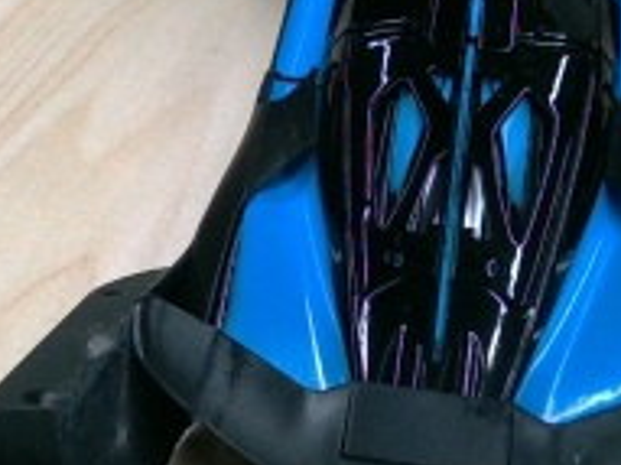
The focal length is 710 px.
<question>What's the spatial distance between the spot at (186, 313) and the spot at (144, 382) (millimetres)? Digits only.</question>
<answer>11</answer>
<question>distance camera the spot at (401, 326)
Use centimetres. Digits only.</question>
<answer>7</answer>
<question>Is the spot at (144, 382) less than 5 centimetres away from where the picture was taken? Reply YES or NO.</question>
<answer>NO</answer>
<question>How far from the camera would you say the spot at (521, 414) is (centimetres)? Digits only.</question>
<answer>7</answer>
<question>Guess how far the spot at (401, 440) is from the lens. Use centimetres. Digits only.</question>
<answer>7</answer>
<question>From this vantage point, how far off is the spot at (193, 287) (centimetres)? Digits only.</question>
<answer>8</answer>
